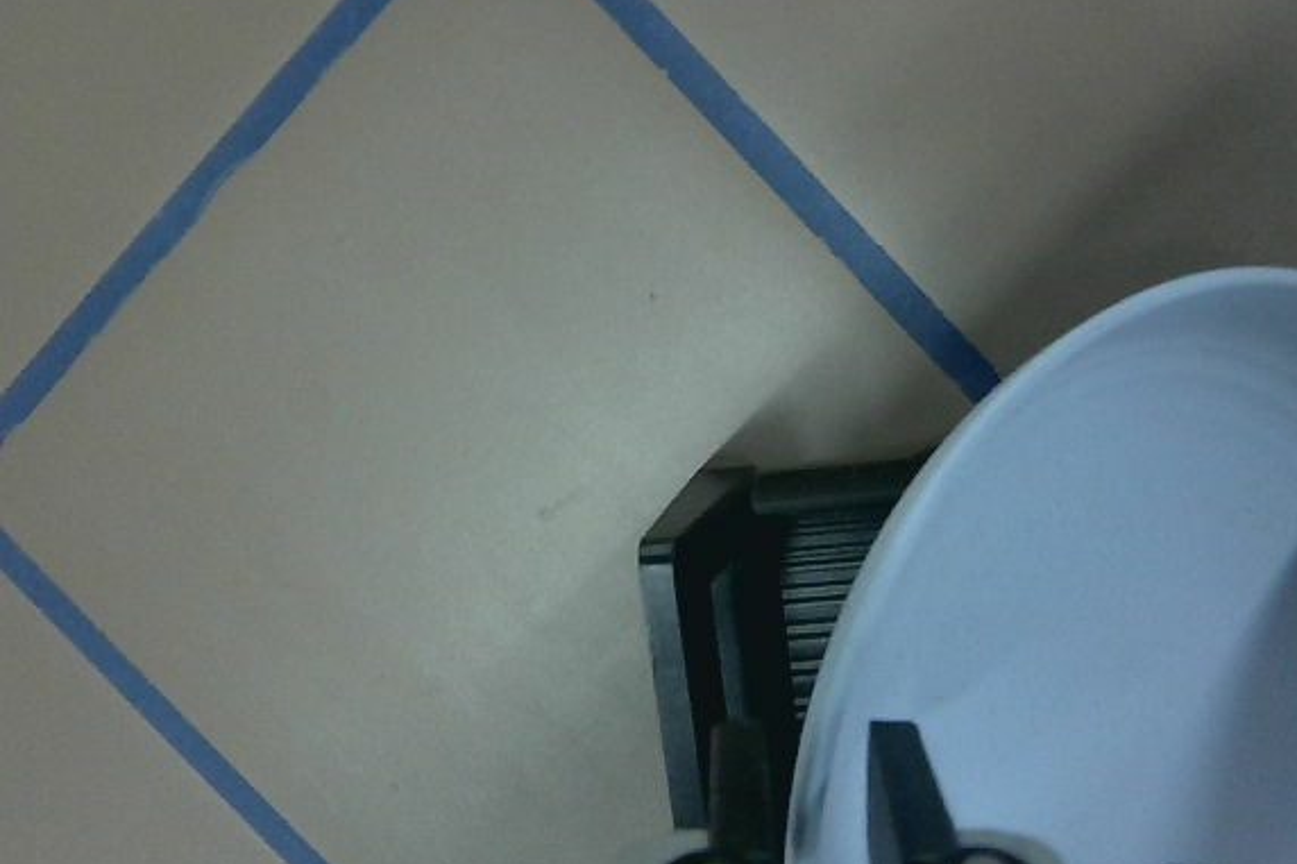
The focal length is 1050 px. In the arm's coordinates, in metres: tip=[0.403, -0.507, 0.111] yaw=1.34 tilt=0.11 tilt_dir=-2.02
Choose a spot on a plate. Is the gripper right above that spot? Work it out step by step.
Plate: at (1150, 604)
Where the gripper would land: (829, 613)
Gap right in the picture ≈ 0.067 m
Gap up in the picture ≈ 0.011 m
Picture right, in the arm's axes = (cos(yaw), sin(yaw)) = (cos(1.34), sin(1.34)) = (0.229, 0.973)
Picture up, in the arm's axes = (-sin(yaw), cos(yaw)) = (-0.973, 0.229)
Move = gap right × picture right + gap up × picture up = 0.067 × (0.229, 0.973) + 0.011 × (-0.973, 0.229) = (0.005, 0.068) m
Target = tip + move = (0.403, -0.507) + (0.005, 0.068) = (0.408, -0.439) m
Length of the move = √(0.005² + 0.068²) = 0.068 m
Lined up (within 0.02 m)? 0.068 ≥ 0.02, so no
